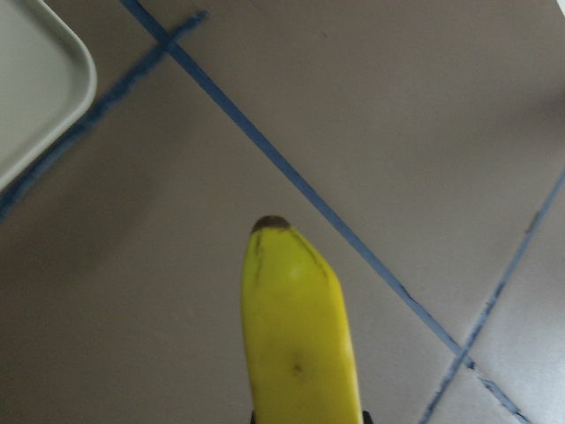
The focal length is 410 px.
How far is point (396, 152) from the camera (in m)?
0.366
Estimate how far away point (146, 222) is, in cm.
28.6
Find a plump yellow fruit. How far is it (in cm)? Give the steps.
Position in the image: (298, 349)
Edge pixels: (244, 329), (346, 315)
Size in the image = √((346 - 244)² + (329 - 315)²) = 103 px
Real size ≈ 3.3 cm
Distance from the camera = focal length · real size / size in the image = 410 · 3.3 / 103 = 13.1 cm
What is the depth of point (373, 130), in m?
0.356
